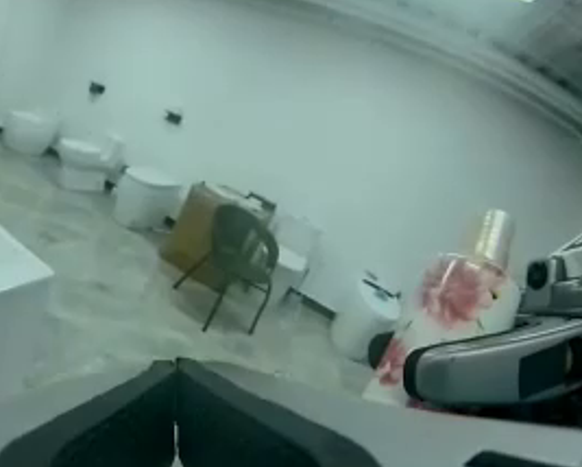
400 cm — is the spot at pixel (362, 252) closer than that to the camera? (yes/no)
yes
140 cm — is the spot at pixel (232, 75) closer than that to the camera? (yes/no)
no
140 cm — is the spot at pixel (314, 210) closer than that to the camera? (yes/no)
no
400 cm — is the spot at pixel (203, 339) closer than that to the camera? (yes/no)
yes
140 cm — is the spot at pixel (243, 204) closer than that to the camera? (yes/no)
no
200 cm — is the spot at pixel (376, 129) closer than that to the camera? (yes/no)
no
